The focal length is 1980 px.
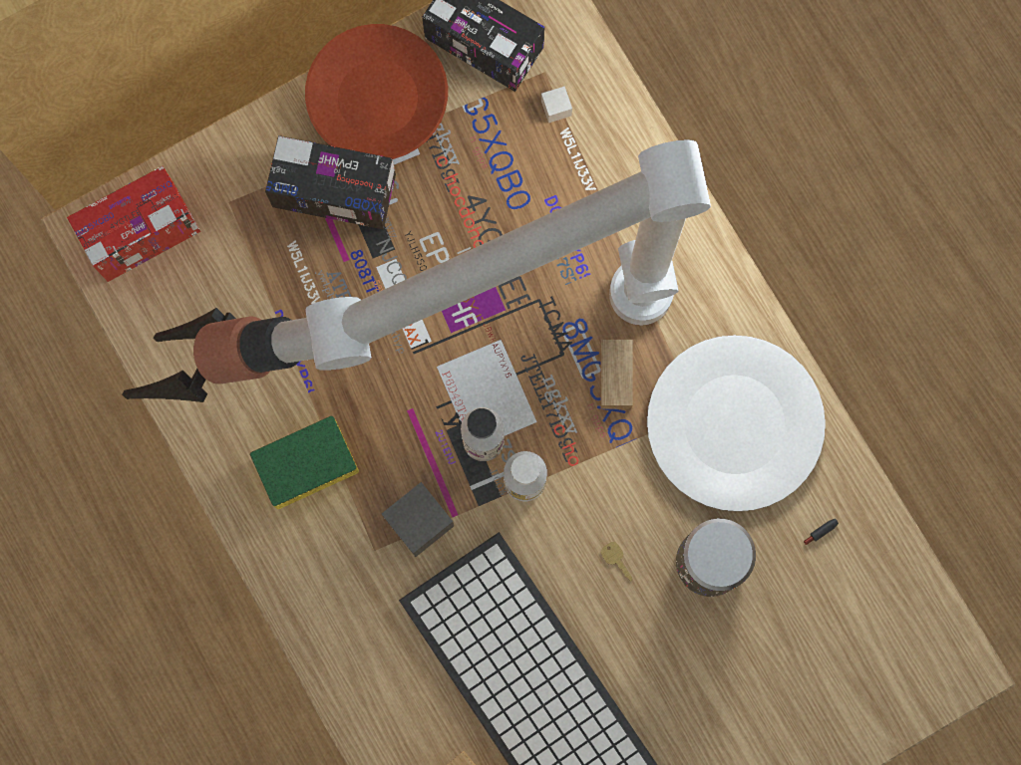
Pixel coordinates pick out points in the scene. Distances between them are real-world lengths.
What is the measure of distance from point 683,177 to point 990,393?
5.083 feet

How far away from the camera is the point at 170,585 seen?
305.5 centimetres

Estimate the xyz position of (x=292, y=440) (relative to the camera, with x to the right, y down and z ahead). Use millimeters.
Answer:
(-233, 62, 2115)

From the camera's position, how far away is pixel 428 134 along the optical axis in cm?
218.6

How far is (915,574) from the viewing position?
2.13 m

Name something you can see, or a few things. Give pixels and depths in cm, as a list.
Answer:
- can [716, 558]: 202.2 cm

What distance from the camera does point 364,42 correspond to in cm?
221.4

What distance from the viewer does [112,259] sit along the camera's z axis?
2.12 meters

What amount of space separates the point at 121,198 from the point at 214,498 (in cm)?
33.8

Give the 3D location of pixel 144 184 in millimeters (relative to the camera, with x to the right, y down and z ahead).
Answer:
(-393, -212, 2121)

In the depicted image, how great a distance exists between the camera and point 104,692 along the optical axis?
3.03 metres

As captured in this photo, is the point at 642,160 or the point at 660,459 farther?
the point at 660,459

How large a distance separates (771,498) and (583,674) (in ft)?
0.91

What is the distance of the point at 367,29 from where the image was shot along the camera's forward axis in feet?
7.24

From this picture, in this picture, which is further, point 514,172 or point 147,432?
point 147,432

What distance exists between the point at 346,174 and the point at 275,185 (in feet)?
0.25

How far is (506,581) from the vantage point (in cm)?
211.1
